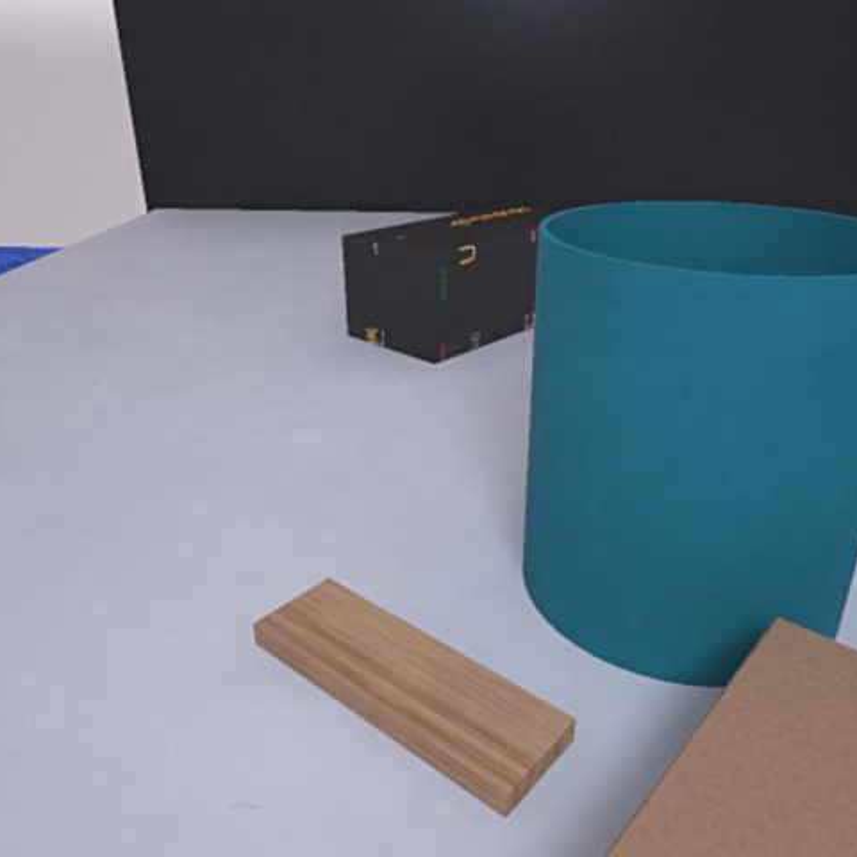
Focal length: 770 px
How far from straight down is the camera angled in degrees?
About 65°.
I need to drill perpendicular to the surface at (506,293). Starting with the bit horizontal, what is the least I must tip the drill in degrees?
About 0°.
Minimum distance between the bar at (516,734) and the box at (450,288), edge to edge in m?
About 0.21 meters.
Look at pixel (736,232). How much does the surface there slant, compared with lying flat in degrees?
About 90°.
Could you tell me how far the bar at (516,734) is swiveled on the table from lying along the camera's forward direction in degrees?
About 48°.
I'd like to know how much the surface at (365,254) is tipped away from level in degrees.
About 90°.
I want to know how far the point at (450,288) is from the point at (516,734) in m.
About 0.28 meters.
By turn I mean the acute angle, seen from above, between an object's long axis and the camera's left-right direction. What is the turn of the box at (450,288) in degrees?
About 46°.
